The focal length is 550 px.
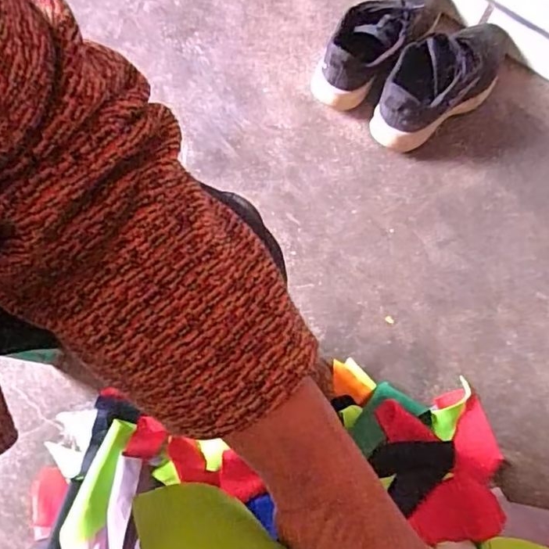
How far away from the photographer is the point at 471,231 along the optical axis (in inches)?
31.48

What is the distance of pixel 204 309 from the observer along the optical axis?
0.818 ft

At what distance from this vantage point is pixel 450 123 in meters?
0.835

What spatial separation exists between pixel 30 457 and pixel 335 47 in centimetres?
68.7

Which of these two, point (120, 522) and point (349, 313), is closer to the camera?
point (120, 522)

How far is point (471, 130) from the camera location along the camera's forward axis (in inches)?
33.00

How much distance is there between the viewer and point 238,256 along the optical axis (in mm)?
274

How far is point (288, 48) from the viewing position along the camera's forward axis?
89.3 centimetres

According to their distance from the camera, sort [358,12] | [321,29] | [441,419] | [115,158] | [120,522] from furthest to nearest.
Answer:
[321,29]
[358,12]
[441,419]
[120,522]
[115,158]

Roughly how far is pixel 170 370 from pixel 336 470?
0.283 feet

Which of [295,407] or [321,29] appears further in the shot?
[321,29]

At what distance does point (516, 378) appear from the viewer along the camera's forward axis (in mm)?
732

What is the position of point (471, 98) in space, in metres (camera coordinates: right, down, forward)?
(0.303, -0.270, 0.836)

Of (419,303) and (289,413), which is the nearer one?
(289,413)

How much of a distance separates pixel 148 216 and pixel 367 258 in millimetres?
563

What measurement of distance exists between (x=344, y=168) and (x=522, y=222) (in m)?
0.272

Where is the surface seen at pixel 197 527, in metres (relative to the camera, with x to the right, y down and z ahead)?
(-0.038, 0.124, 0.271)

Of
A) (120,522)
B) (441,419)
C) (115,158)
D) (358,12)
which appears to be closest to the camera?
(115,158)

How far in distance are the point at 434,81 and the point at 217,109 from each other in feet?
1.060

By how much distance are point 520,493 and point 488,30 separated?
0.683m

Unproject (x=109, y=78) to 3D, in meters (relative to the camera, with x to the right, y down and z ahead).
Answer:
(-0.074, -0.089, 0.248)

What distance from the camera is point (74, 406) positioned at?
719 millimetres

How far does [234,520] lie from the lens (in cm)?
27.0
